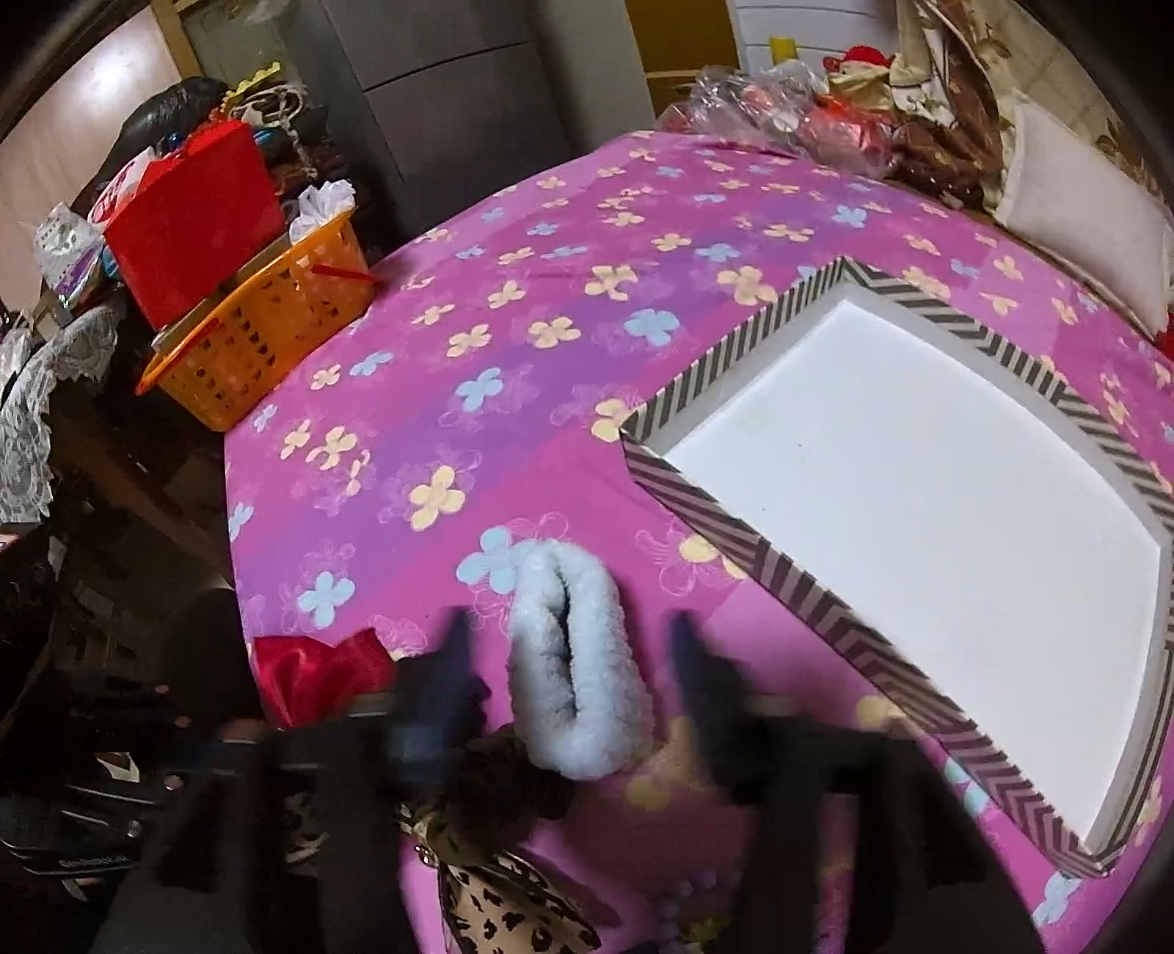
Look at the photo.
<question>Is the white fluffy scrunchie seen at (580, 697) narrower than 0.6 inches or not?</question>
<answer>no</answer>
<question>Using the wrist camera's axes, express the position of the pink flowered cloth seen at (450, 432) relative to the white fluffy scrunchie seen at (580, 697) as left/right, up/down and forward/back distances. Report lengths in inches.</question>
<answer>left: 3.1 inches, up: 4.0 inches, forward: 6.1 inches</answer>
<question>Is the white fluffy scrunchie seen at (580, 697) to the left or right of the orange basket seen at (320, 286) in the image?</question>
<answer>right</answer>
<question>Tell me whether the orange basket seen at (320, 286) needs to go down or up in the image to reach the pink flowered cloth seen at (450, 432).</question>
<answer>down</answer>
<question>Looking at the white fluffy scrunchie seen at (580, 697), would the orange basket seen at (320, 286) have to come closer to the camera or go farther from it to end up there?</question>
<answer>closer</answer>
